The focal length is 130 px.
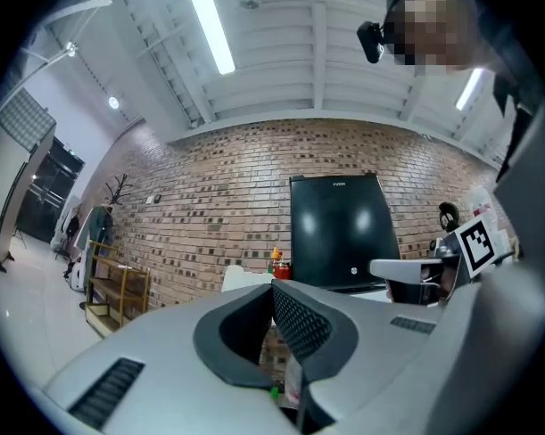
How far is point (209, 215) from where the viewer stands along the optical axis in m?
1.030

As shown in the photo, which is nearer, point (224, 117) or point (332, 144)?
point (332, 144)

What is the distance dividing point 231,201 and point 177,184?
28.60 inches

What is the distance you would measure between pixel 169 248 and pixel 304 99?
239.1 centimetres

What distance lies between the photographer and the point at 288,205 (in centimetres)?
97.2

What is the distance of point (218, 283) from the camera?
32.15 inches

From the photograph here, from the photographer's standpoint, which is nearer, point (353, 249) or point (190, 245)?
point (353, 249)

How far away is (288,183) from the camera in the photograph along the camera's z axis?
1.047 metres

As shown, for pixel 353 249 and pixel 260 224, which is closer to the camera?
pixel 353 249

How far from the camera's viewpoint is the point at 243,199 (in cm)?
104.2

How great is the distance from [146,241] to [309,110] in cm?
240.5

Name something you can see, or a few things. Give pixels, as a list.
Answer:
- phone [242,278]

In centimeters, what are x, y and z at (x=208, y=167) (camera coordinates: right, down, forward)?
(-65.8, -51.9, 125.6)

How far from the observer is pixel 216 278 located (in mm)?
832

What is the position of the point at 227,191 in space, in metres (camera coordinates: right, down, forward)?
(-0.378, -0.224, 1.098)

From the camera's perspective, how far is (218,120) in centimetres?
171.1

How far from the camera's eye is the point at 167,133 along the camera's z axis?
1533 mm

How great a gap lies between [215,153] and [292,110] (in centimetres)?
114.9
